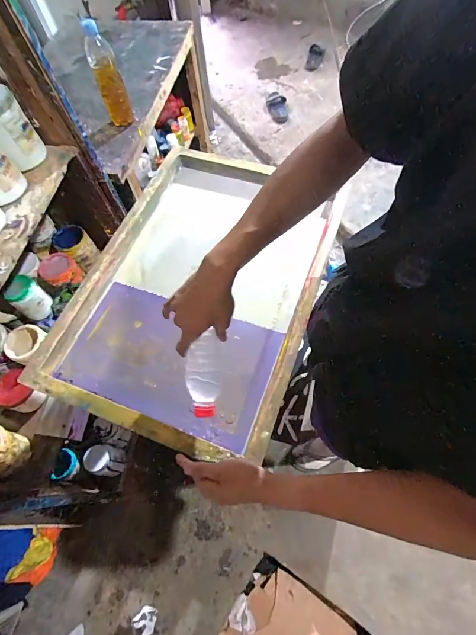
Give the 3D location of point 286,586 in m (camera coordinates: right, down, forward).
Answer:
(0.179, 0.997, 1.220)

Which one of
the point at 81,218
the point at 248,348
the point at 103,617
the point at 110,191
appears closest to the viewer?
the point at 248,348

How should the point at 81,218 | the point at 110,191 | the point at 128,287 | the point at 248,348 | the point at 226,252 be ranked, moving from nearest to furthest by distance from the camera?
the point at 226,252, the point at 248,348, the point at 128,287, the point at 110,191, the point at 81,218

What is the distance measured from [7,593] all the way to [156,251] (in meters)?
1.375

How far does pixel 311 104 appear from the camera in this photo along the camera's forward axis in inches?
91.59

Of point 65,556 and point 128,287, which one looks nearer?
point 128,287

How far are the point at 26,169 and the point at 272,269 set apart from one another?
612 mm

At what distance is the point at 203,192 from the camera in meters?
0.829

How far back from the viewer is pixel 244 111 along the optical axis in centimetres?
236.7

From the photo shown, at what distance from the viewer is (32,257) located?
44.20 inches

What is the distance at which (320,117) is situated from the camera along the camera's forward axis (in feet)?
7.764

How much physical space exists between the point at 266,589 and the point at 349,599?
0.289 m

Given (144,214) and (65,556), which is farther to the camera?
(65,556)

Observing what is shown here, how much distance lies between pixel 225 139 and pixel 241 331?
2.074 m

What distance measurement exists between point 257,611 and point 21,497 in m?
0.911

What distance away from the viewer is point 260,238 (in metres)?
0.414

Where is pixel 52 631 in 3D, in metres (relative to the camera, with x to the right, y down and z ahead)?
(-0.665, 1.127, 1.183)

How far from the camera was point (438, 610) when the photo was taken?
3.542 feet

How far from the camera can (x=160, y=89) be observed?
42.63 inches

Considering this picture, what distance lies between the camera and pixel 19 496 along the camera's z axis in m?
1.066

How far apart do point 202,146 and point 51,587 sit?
2015mm

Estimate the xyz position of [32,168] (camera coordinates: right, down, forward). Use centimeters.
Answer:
(-47.7, -34.7, 76.6)

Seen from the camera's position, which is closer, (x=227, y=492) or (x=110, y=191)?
(x=227, y=492)
